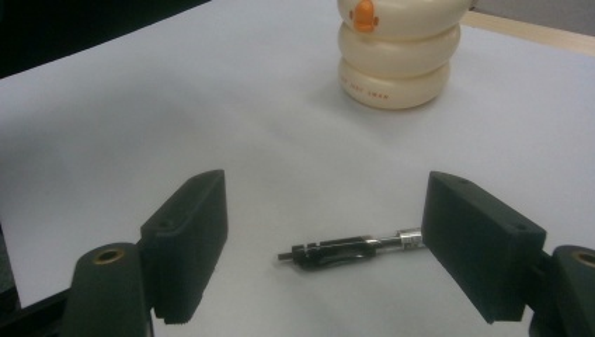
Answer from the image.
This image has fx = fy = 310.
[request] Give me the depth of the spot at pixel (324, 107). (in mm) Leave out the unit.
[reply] 295
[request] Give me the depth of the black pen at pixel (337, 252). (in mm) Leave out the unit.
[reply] 183
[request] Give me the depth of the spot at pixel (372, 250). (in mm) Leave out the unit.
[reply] 183
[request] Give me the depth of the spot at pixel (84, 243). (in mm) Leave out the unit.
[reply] 217
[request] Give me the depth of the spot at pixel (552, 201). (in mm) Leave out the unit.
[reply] 201
